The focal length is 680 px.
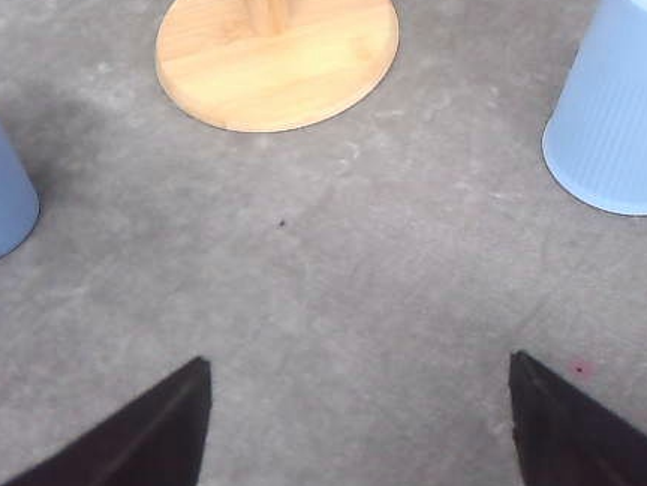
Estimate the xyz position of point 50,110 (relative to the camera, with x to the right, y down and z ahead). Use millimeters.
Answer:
(-163, -80, 413)

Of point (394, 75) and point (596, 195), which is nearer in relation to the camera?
point (596, 195)

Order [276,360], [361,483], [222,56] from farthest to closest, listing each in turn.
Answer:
[222,56]
[276,360]
[361,483]

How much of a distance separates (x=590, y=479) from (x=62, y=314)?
297 millimetres

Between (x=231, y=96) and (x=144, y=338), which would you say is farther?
(x=231, y=96)

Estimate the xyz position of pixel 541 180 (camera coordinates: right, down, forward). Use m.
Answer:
(0.113, -0.032, 0.344)

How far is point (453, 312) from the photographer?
312 millimetres

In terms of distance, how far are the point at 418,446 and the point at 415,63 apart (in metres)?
0.22

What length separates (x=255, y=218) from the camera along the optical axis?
1.160 feet

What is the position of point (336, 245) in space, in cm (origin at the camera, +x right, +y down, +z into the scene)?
(0.6, 0.1, 33.9)

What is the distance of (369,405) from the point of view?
295 millimetres

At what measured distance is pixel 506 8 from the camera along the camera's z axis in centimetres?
41.4

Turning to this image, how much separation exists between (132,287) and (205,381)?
23.2cm

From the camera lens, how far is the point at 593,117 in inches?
11.85

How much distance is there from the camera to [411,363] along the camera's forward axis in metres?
0.30

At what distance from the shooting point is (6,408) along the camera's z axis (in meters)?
0.32

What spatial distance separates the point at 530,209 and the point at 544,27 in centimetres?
13.4

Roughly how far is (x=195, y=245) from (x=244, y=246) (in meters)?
0.03

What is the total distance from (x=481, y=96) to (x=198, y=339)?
0.20 meters

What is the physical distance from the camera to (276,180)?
1.196 ft

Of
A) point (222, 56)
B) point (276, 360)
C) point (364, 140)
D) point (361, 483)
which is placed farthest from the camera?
point (222, 56)

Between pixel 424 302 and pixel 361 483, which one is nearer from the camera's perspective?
pixel 361 483

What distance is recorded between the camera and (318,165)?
0.37 m
